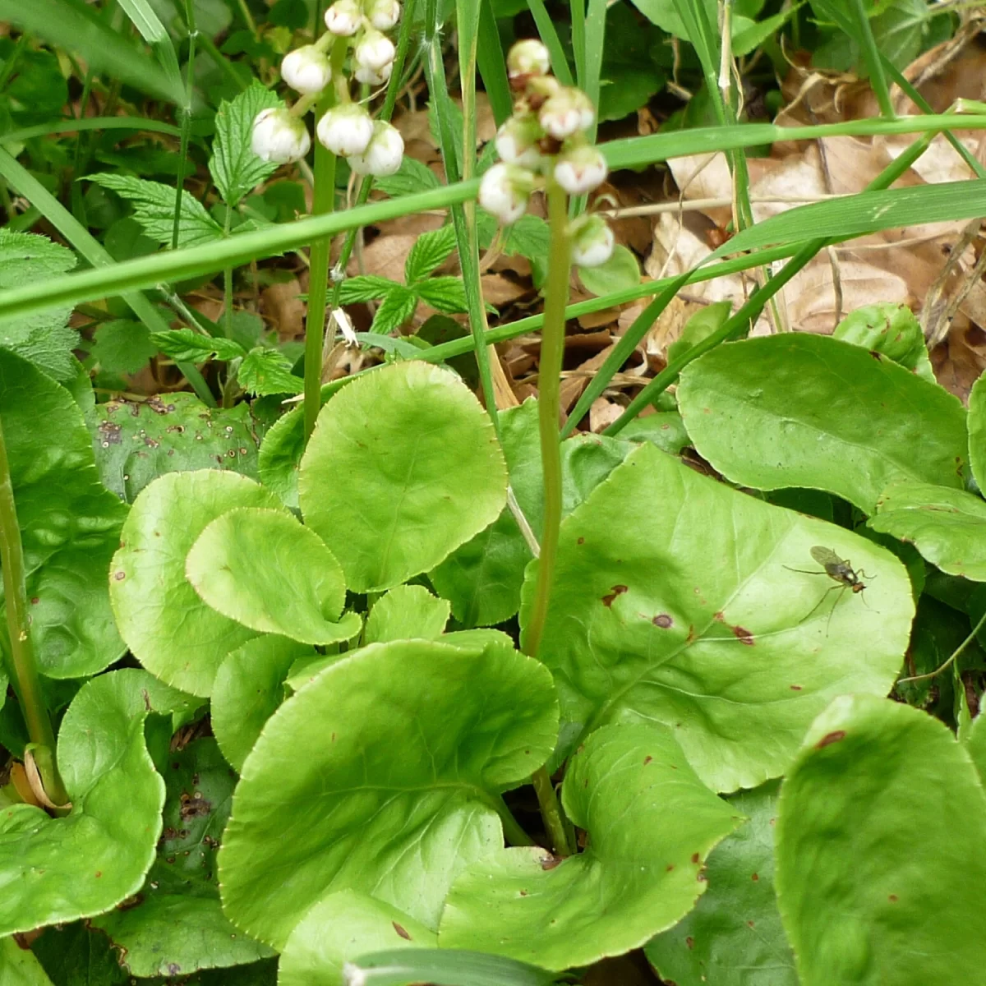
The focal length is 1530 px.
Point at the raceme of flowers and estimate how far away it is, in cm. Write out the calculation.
Location: (546, 152)
Endpoints: (521, 41), (576, 262)
Apparent size = √((576 - 521)² + (262 - 41)²) = 228 px
Actual size ≈ 2.2 cm
Distance = focal length · actual size / apparent size = 1530 · 2.2 / 228 = 14.8 cm
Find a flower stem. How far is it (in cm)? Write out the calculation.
Location: (553, 468)
Endpoints: (553, 182), (558, 853)
Apparent size = √((558 - 553)² + (853 - 182)²) = 671 px
Actual size ≈ 7.4 cm
Distance = focal length · actual size / apparent size = 1530 · 7.4 / 671 = 16.9 cm
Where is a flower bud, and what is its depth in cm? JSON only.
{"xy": [506, 191], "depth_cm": 15.3}
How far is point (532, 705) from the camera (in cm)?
20.4
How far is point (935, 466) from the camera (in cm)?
24.7
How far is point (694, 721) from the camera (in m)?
0.215
